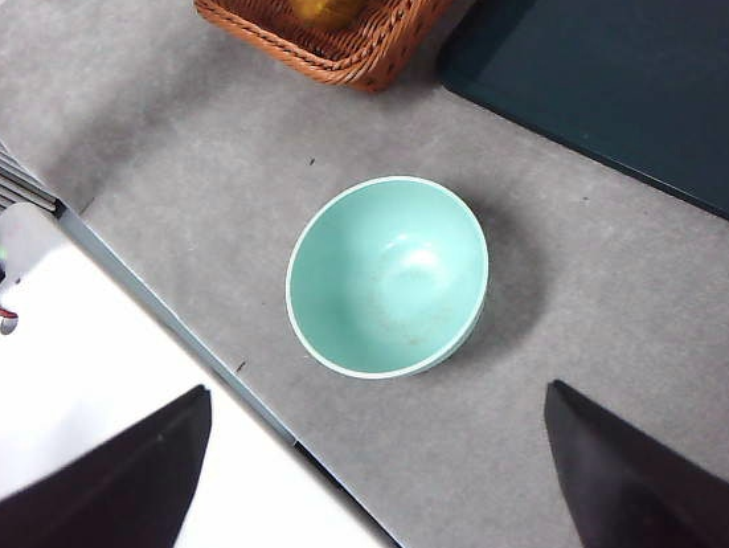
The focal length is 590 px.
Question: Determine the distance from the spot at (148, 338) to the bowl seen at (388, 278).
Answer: About 7.4 inches

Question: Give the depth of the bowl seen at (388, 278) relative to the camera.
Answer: About 15.1 inches

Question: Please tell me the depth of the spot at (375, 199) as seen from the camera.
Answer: About 14.1 inches

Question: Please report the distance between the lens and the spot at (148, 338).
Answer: About 17.4 inches

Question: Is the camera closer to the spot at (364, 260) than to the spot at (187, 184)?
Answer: Yes

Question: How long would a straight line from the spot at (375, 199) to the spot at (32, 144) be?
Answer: About 15.4 inches

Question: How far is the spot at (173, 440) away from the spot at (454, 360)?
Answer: About 10.6 inches

